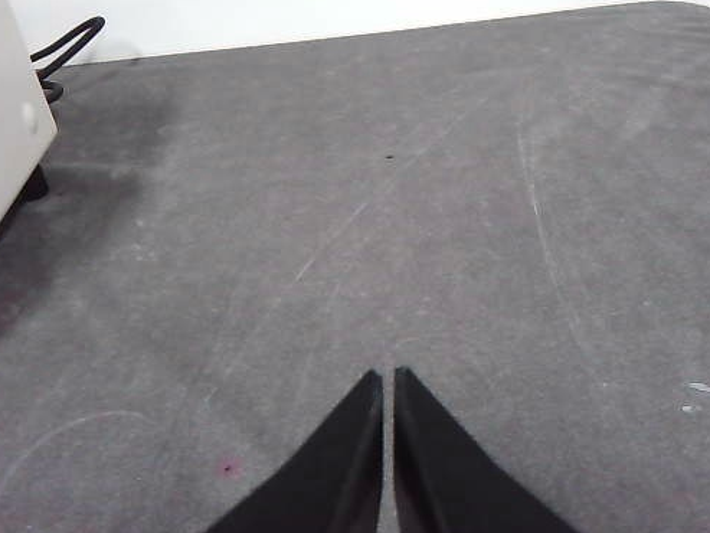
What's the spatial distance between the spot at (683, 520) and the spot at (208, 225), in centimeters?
Estimated: 29 cm.
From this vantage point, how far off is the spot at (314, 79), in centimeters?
Close to 59 cm.
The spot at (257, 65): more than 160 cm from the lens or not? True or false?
false
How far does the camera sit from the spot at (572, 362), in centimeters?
The camera is 28 cm from the spot at (572, 362).
